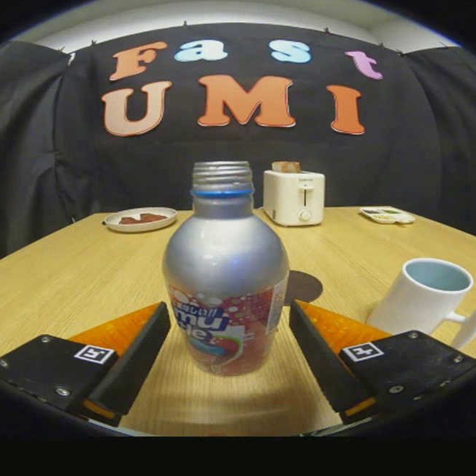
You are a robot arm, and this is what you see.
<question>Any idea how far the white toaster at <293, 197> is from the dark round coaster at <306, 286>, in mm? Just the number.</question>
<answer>297</answer>
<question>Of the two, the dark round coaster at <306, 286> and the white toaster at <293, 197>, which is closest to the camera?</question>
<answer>dark round coaster</answer>
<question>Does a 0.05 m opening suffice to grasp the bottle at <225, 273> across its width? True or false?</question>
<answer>false</answer>
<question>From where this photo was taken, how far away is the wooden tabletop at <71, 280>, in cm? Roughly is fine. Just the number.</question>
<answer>29</answer>
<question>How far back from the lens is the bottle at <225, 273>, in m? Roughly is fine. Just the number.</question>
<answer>0.10</answer>
